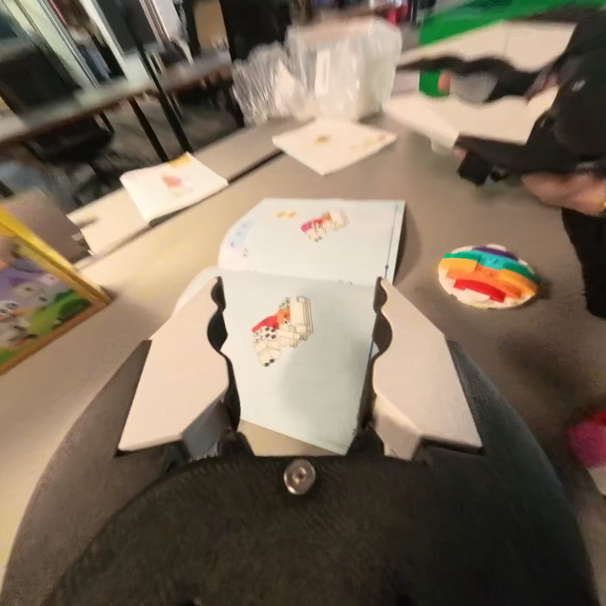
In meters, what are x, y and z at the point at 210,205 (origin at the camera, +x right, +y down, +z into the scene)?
(-0.125, -0.132, 0.345)

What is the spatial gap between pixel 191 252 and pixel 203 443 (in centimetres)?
26.0

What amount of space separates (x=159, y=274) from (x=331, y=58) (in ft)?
1.314

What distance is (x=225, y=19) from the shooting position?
137.4 cm

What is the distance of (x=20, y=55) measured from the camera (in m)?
1.852

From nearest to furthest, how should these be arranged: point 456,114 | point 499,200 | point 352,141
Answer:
point 456,114 < point 499,200 < point 352,141

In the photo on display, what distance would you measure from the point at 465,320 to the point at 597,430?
0.081 m

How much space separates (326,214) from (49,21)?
21.469 feet

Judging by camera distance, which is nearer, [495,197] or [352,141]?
[495,197]

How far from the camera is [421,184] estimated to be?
0.289 meters

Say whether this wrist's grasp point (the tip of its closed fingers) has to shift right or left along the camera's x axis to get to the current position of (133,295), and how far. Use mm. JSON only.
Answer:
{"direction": "left", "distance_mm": 173}

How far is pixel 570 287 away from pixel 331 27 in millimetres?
485

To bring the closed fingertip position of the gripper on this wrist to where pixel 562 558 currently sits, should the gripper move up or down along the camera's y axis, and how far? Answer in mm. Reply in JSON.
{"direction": "down", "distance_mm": 59}

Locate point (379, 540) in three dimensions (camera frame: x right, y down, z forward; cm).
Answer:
(1.3, 4.0, 4.2)

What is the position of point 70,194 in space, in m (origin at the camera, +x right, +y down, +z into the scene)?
(-2.383, -1.112, 2.607)

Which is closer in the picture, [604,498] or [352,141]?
[604,498]

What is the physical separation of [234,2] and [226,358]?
207.3 cm

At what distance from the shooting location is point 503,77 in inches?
6.98

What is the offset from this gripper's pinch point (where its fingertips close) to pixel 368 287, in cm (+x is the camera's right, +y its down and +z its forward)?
(5.3, 0.2, 5.5)

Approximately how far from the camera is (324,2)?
110.99 inches

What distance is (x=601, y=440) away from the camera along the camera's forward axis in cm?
11.2

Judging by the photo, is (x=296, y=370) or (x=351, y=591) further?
(x=296, y=370)

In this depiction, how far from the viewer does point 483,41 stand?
16.8 centimetres

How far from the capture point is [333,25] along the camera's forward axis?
1.295 ft

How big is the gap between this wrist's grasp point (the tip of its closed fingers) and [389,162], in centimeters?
27.3

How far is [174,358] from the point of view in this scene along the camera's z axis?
0.081m

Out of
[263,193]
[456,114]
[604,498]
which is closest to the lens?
[604,498]
